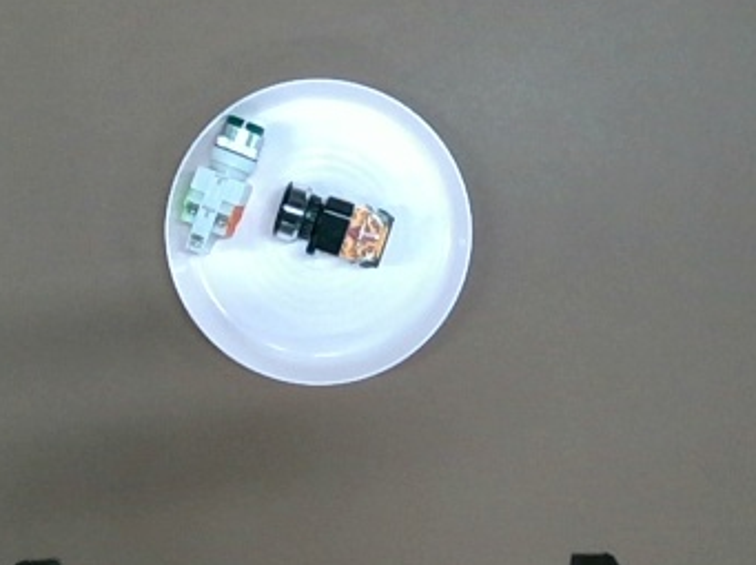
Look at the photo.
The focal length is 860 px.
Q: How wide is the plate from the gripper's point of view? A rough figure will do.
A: approx. 7 inches
